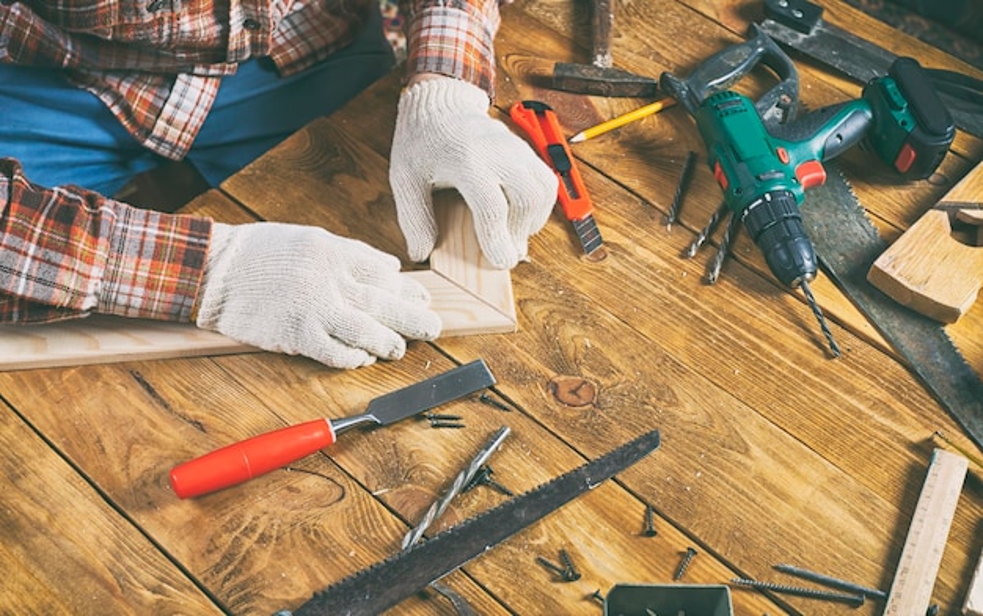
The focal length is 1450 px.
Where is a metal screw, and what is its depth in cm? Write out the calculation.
Pixel: (804, 591)
Endpoints: (730, 580), (862, 601)
Apparent size = sqrt((862 - 730)**2 + (601 - 580)**2) = 134 px
Physical size ~ 9.8 cm
Distance from the camera = focal length * physical size / apparent size = 1450 * 9.8 / 134 = 106.0 cm
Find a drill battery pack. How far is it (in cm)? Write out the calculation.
Pixel: (908, 120)
Endpoints: (895, 60), (922, 178)
Apparent size = sqrt((922 - 895)**2 + (178 - 60)**2) = 121 px
Physical size ~ 10.5 cm
Distance from the camera = focal length * physical size / apparent size = 1450 * 10.5 / 121 = 125.8 cm
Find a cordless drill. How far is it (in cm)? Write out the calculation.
Pixel: (798, 146)
Endpoints: (710, 162), (949, 118)
Apparent size = sqrt((949 - 710)**2 + (162 - 118)**2) = 243 px
Physical size ~ 21.1 cm
Distance from the camera = focal length * physical size / apparent size = 1450 * 21.1 / 243 = 125.9 cm
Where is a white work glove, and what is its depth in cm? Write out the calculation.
Pixel: (311, 296)
Endpoints: (204, 271), (440, 324)
Apparent size = sqrt((440 - 204)**2 + (324 - 271)**2) = 242 px
Physical size ~ 19.4 cm
Distance from the camera = focal length * physical size / apparent size = 1450 * 19.4 / 242 = 116.2 cm
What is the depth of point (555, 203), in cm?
124.7
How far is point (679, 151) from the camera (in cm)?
130.9
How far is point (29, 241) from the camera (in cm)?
114.4
